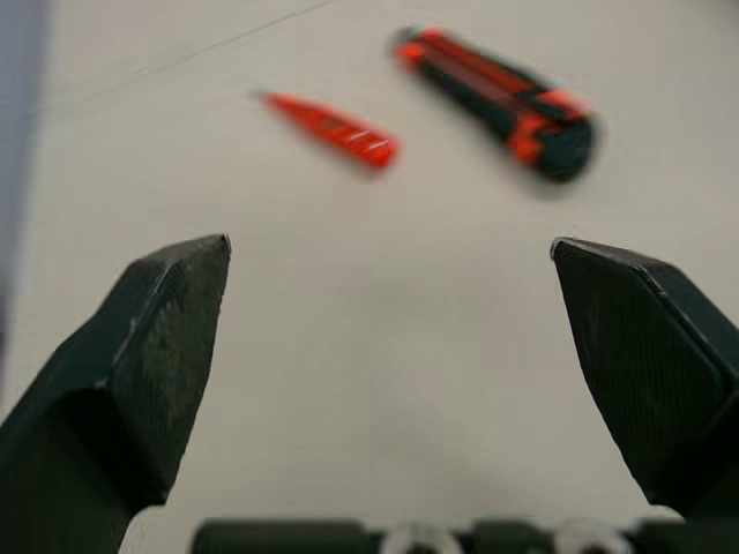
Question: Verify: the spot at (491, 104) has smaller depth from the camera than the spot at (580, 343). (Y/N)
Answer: N.

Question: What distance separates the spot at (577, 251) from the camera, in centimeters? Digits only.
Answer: 8.9

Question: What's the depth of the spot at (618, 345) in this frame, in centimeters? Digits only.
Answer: 7.4

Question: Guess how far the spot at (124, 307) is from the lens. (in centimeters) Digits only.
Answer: 6.2

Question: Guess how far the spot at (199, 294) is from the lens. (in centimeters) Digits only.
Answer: 7.9

